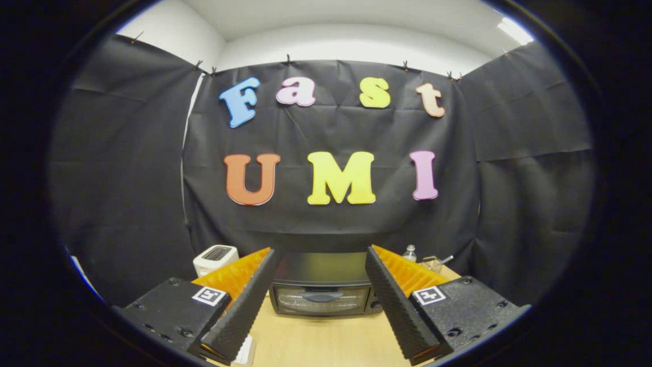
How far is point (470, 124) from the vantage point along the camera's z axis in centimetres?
94.2

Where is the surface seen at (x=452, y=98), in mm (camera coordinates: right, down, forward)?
(924, -698, 949)

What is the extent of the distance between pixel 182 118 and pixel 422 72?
5.522 ft

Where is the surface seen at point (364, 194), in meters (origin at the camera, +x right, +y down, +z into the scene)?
(0.200, 0.064, 0.951)

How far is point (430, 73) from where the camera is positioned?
983 millimetres

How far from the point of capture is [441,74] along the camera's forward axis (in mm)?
994

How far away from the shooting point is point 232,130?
925 millimetres

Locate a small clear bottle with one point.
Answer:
(410,253)

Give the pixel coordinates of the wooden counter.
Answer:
(324,344)

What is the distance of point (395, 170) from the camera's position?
0.957 m

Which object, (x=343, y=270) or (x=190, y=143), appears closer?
(x=343, y=270)

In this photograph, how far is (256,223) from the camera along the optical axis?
910mm

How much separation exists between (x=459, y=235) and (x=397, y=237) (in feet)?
1.567

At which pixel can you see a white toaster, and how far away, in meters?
(215, 259), 0.526 meters

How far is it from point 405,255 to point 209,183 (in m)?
1.047

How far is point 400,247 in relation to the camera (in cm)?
93.4

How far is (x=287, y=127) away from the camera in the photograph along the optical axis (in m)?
0.941

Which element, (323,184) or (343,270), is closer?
(343,270)

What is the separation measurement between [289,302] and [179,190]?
35.62 inches
